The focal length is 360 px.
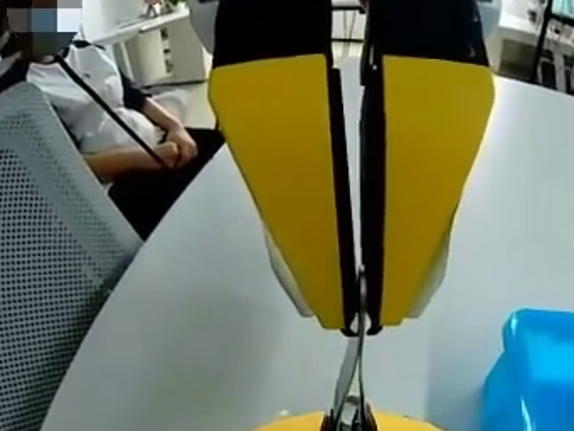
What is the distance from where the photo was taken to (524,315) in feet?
0.379

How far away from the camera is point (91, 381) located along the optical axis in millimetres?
169

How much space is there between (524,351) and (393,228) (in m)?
0.100

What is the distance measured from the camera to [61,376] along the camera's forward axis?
0.194 metres

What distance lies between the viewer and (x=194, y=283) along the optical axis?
8.72 inches

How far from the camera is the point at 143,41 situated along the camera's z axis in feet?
10.020

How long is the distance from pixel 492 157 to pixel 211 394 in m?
0.331

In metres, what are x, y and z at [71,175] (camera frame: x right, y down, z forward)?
(-0.156, -0.032, 0.221)

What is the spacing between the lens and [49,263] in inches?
8.11

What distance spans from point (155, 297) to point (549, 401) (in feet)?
0.782

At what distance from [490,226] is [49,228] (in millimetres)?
321

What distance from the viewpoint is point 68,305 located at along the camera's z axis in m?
0.212

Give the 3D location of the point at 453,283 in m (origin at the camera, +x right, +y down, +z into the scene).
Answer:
(0.102, 0.041, 0.199)

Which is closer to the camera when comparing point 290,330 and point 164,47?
point 290,330

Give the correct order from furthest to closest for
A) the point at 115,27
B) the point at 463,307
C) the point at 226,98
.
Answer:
the point at 115,27
the point at 463,307
the point at 226,98

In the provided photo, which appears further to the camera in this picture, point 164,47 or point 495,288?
point 164,47

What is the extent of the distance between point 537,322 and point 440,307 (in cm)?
7.5

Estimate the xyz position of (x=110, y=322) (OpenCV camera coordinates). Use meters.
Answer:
(-0.116, 0.064, 0.202)

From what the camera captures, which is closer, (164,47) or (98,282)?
(98,282)

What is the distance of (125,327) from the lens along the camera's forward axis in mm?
199

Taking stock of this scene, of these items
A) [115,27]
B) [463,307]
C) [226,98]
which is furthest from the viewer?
[115,27]

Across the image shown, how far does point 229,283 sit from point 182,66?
3.450 meters

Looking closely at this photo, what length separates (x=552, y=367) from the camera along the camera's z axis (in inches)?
4.91
